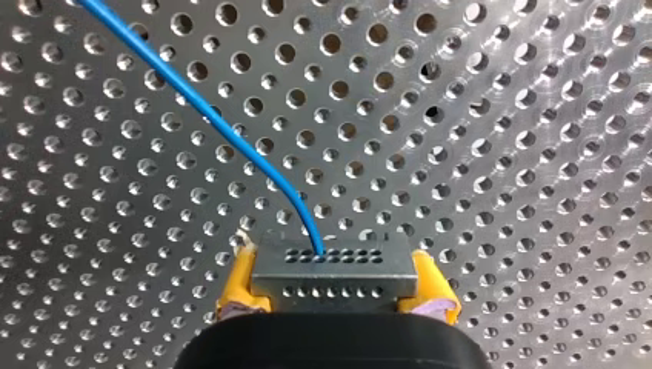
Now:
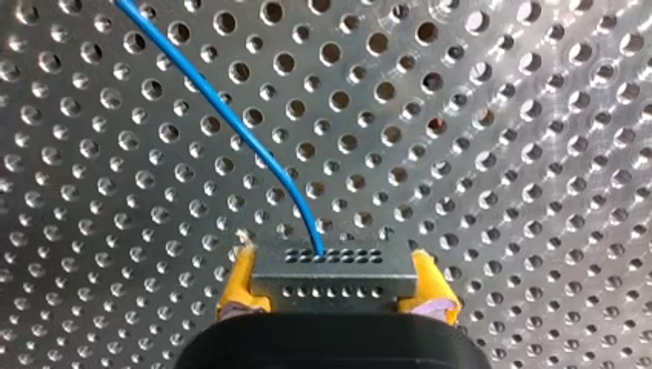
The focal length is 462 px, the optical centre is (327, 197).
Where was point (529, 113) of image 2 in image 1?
[524, 101]
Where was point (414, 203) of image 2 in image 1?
[411, 189]
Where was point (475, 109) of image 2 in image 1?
[472, 98]
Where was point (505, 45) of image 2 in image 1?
[501, 35]
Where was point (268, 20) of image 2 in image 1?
[270, 12]
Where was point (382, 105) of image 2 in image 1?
[381, 94]
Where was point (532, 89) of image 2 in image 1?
[527, 79]
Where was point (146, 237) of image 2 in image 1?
[148, 223]
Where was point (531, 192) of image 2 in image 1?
[524, 177]
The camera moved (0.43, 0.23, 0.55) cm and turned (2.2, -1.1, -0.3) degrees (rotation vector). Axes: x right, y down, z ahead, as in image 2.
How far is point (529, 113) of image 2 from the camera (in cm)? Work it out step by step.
Same point in image 1: (524, 101)
Lens distortion: small
Without the rotation = (524, 101) rotated by (-2.2, 1.1, 0.3) degrees = (534, 120)
Shift in y = 120 − 113 = 7 px, too small to triangulate
Depth by eye ≈ 20.7 cm
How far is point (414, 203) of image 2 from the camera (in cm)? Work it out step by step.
Same point in image 1: (411, 189)
Lens distortion: small
Without the rotation = (411, 189) rotated by (-2.2, 1.1, 0.3) degrees = (420, 207)
Shift in x = 420 − 414 = 6 px, too small to triangulate
Depth by eye ≈ 22.4 cm
